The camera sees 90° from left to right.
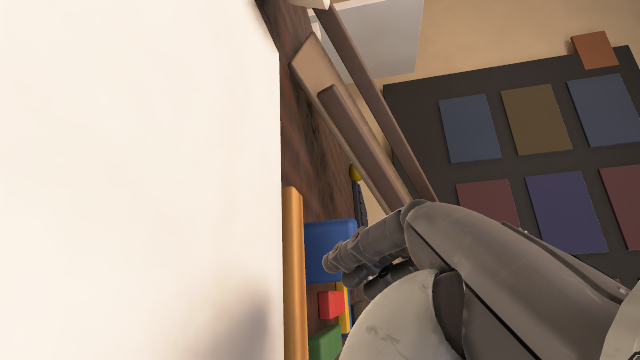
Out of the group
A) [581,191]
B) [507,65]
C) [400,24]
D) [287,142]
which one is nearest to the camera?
[287,142]

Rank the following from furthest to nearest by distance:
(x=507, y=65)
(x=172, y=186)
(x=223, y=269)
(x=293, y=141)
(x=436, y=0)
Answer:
(x=436, y=0) → (x=507, y=65) → (x=293, y=141) → (x=223, y=269) → (x=172, y=186)

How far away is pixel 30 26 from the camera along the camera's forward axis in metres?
0.07

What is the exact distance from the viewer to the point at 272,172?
23.3 centimetres

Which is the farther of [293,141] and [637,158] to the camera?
[637,158]

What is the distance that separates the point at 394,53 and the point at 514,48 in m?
0.90

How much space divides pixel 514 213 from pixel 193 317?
5.929ft

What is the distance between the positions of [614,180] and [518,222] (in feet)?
1.64

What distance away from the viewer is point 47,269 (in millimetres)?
70

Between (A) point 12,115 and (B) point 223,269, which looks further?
(B) point 223,269

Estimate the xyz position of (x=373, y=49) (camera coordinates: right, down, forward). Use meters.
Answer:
(0.266, -0.649, 1.594)

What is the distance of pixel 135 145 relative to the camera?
0.328 feet

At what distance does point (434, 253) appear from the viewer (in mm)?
83

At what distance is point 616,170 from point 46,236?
2141mm

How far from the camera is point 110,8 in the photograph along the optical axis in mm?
97

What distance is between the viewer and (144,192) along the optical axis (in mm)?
102

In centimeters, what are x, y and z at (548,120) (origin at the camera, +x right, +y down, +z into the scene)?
(122.6, -31.9, 172.0)

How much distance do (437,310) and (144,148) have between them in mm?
97

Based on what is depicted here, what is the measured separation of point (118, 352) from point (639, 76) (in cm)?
247.4

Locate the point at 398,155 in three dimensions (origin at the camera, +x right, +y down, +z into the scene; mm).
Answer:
(129, -40, 529)

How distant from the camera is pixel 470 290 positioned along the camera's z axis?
66 mm

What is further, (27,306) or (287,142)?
(287,142)

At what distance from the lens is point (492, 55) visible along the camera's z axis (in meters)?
1.99
